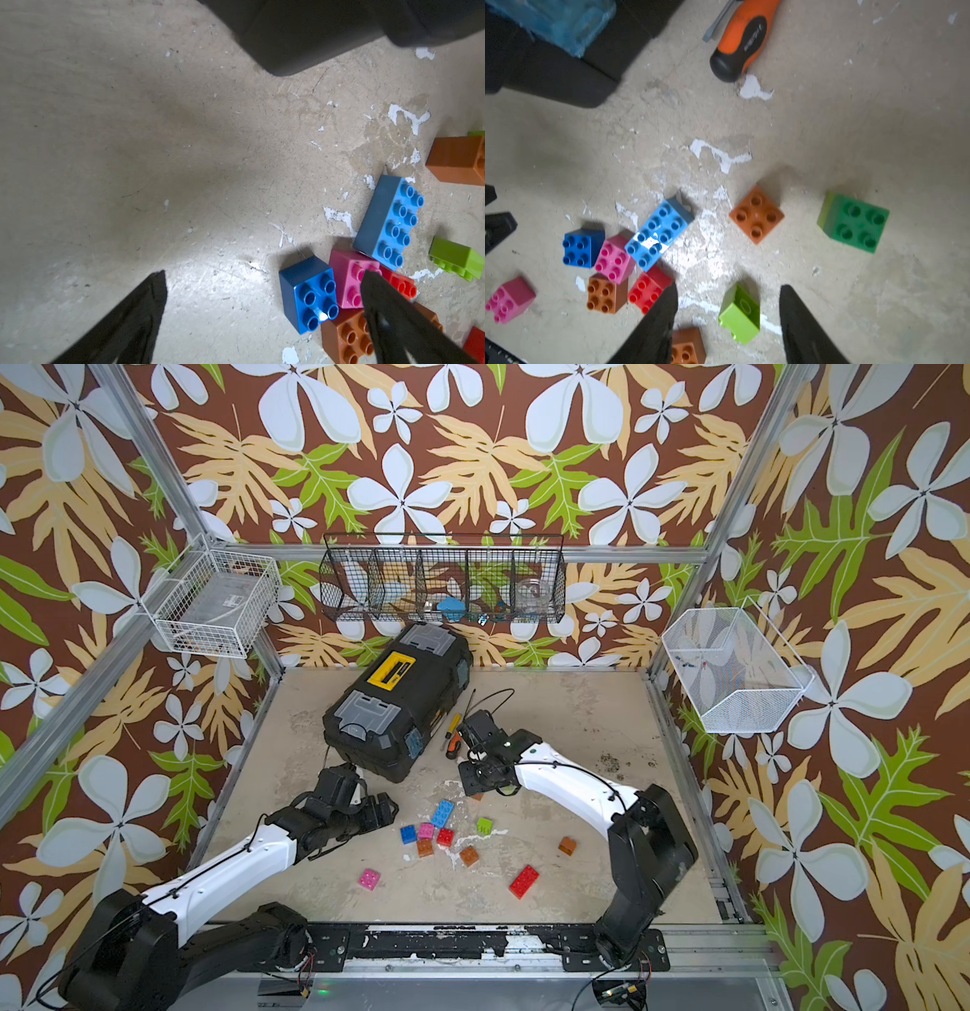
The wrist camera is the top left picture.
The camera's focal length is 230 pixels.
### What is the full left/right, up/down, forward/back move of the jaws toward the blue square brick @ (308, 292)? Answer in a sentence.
It's 2.6 centimeters right, 4.4 centimeters down and 2.8 centimeters forward.

